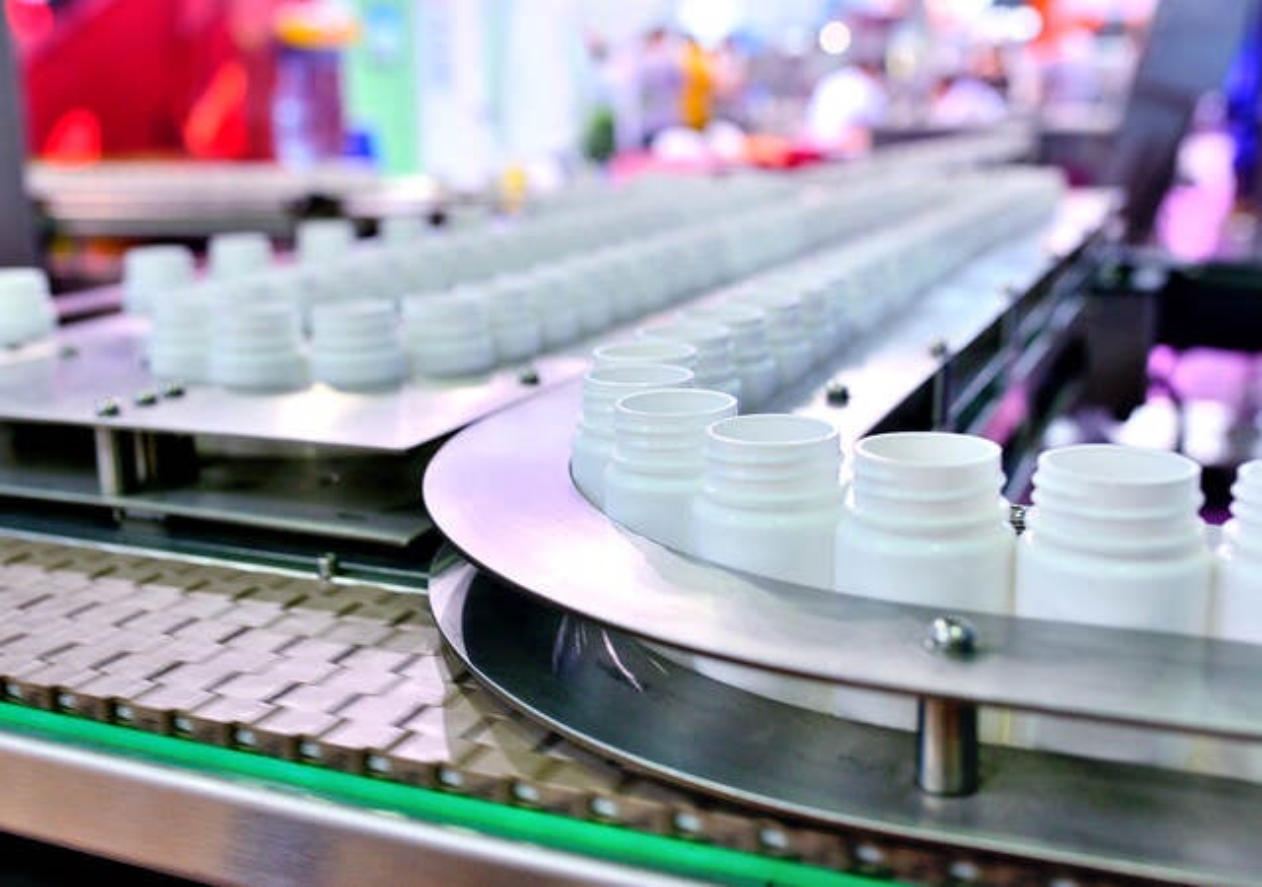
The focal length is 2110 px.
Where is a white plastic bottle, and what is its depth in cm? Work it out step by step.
Position in the image: (1115, 570)
Opposite edges: (1107, 755), (1119, 448)
Size in pixels = √((1119 − 1107)² + (755 − 448)²) = 307 px
Actual size ≈ 7.2 cm
Depth = focal length × actual size ÷ size in pixels = 2110 × 7.2 ÷ 307 = 49.5 cm
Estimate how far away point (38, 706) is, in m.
0.554
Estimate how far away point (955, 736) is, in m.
0.488
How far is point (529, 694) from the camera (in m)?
0.532
